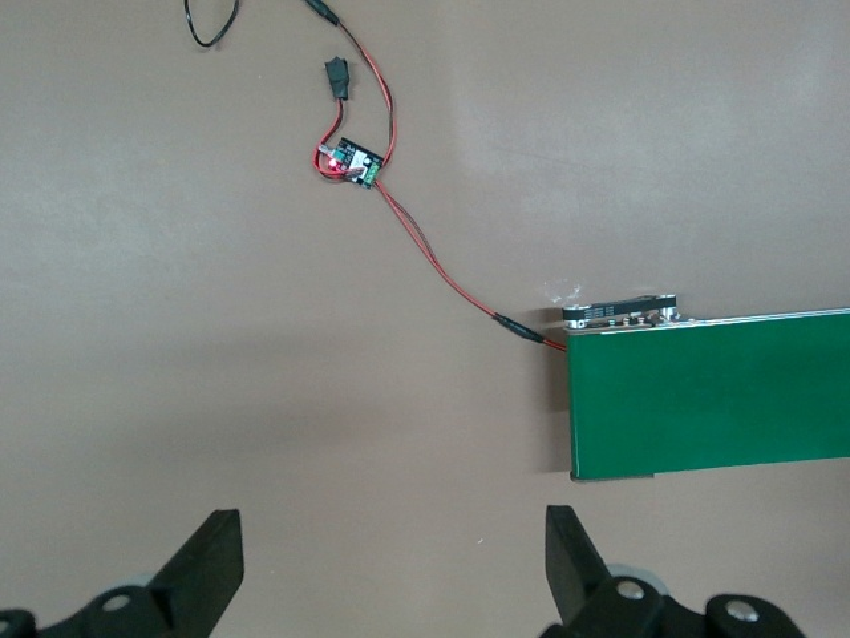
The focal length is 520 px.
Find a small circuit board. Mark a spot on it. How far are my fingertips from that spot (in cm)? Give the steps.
Where the fingertips would meet: pixel (396, 519), depth ~ 16.4 cm
Small circuit board: pixel (349, 156), depth ~ 52.5 cm
Forward = object depth - fingertip depth = 52.5 - 16.4 = 36.1 cm
Right of the fingertips ~ -7.1 cm
Down from the fingertips ~ -23.4 cm
Total distance = sqrt(forward**2 + right**2 + down**2) = sqrt(36.1**2 + (-7.1)**2 + (-23.4)**2) = 43.6 cm
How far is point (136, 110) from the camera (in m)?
0.527
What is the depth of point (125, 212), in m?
0.543
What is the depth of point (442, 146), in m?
0.533
